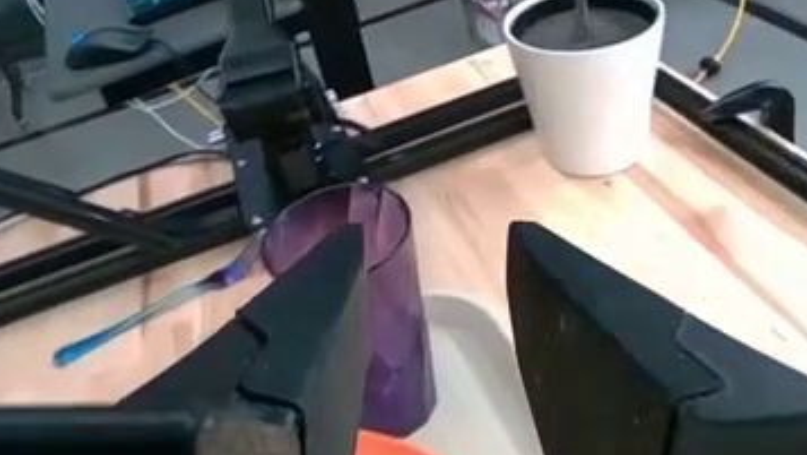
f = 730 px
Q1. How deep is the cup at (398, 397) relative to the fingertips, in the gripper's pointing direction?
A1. about 283 mm

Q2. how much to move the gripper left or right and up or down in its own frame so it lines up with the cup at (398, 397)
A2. right by 5 mm; down by 274 mm

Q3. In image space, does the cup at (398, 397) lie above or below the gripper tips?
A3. below

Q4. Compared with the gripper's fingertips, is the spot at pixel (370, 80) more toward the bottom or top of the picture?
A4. top

